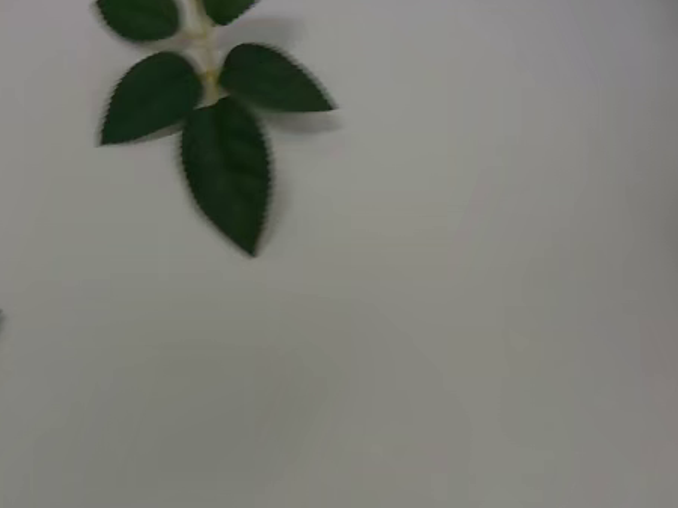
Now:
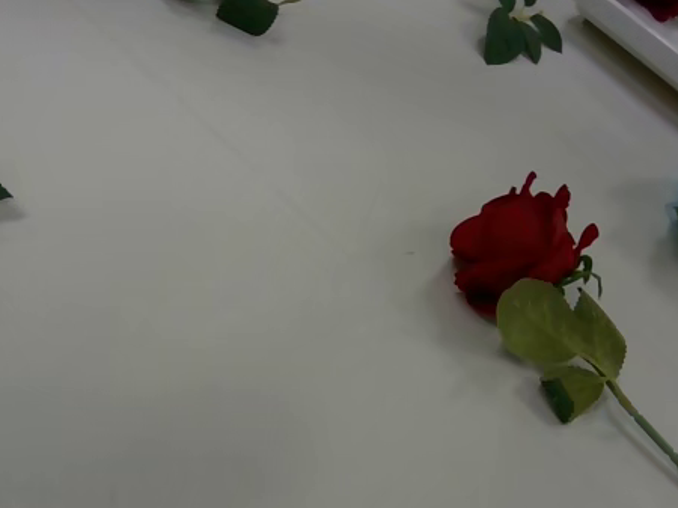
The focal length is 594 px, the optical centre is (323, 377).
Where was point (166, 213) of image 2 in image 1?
[469, 135]
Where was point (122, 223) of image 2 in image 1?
[429, 144]
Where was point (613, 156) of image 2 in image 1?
out of view
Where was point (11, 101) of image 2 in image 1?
[328, 0]
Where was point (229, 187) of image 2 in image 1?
[529, 111]
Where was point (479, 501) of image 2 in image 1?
out of view
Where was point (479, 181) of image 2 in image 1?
out of view
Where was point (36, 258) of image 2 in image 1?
[354, 174]
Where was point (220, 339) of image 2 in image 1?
[514, 277]
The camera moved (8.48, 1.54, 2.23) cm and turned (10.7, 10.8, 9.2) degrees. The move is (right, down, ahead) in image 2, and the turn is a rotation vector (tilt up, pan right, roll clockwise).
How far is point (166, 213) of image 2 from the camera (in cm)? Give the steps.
In image 1: (469, 135)
Lens distortion: small
Without the rotation = (469, 135) rotated by (-10.7, -10.8, -9.2) degrees = (321, 250)
Shift in x = 321 - 166 = 155 px
Pixels from centre = 321 - 323 = -2 px
Depth = (focal length × move right - pixels from centre × move ahead) / shift = (594 × 8.48 - (-2) × 2.23) / 155 = (5037.12 - (-4.46)) / 155 = 5041.58 / 155 = 32.5 cm
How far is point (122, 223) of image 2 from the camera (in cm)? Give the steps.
In image 1: (429, 144)
Lens distortion: small
Without the rotation = (429, 144) rotated by (-10.7, -10.8, -9.2) degrees = (286, 262)
Shift in x = 286 - 122 = 164 px
Pixels from centre = 286 - 323 = -37 px
Depth = (focal length × move right - pixels from centre × move ahead) / shift = (594 × 8.48 - (-37) × 2.23) / 164 = (5037.12 - (-82.51)) / 164 = 5119.63 / 164 = 31.2 cm
